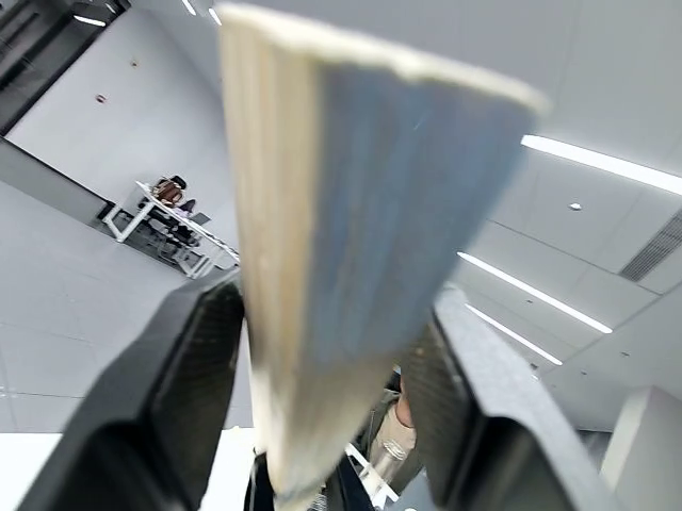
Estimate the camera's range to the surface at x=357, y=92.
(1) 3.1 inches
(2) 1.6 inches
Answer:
(2)
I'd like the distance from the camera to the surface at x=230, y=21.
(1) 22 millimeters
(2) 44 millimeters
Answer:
(2)
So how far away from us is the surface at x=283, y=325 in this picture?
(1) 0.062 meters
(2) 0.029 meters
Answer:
(1)
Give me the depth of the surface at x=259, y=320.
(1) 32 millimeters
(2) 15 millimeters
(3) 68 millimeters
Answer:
(3)
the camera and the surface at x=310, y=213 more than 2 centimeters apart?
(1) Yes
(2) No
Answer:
(1)
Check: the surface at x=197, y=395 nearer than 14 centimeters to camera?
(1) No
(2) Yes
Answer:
(2)
